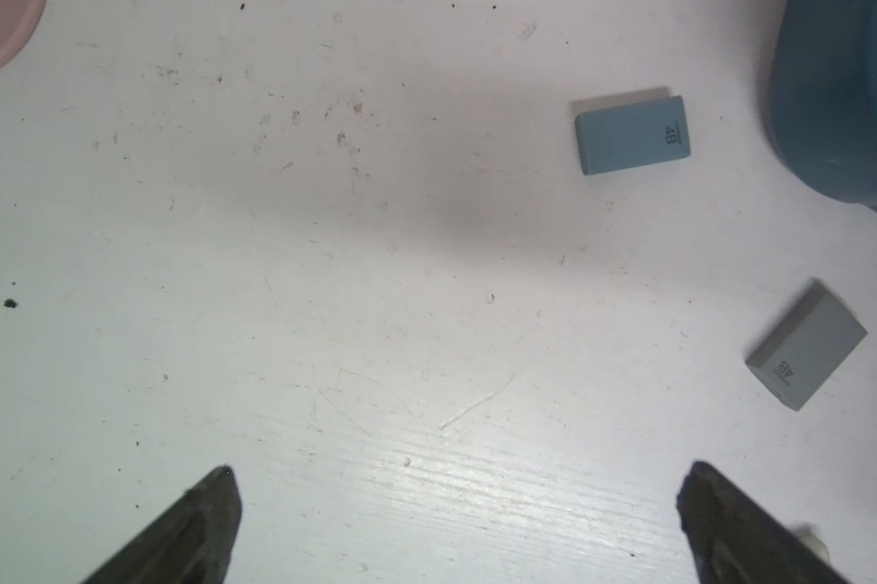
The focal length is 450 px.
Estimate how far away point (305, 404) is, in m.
0.20
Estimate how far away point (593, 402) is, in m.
0.20
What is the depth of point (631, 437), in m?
0.20
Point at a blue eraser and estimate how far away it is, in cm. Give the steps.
Pixel: (632, 137)
Opposite edges: (577, 145), (686, 126)
Size in pixels = sqrt((686 - 577)^2 + (145 - 126)^2) = 111 px
Actual size: about 4.6 cm
Distance from the camera = focal length * actual size / size in pixels = 450 * 4.6 / 111 = 18.6 cm
